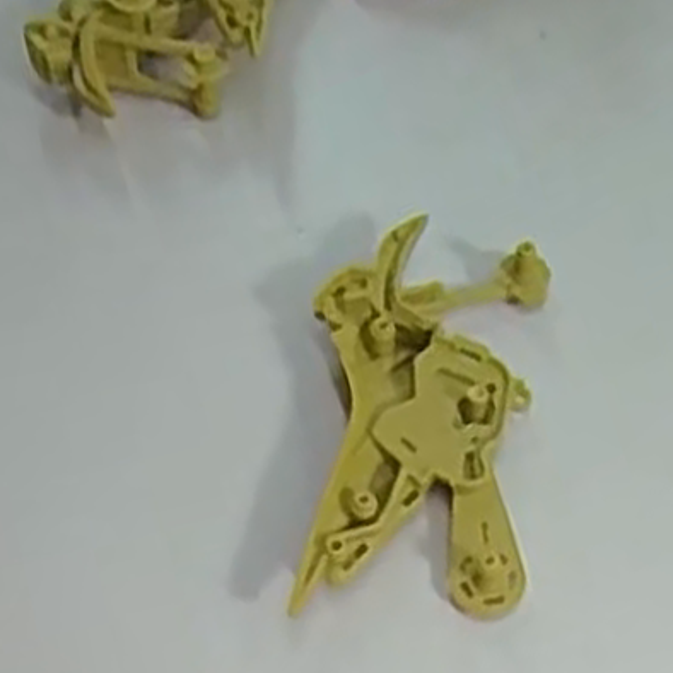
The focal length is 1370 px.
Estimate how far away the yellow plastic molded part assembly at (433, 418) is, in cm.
31.2
